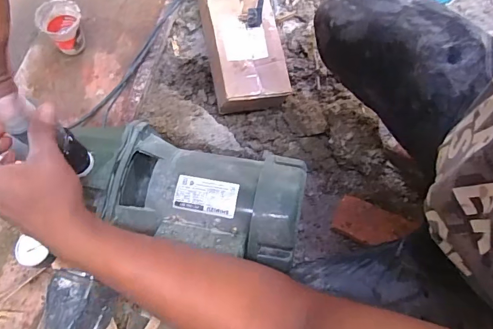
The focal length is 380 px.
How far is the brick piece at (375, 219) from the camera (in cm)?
79.2
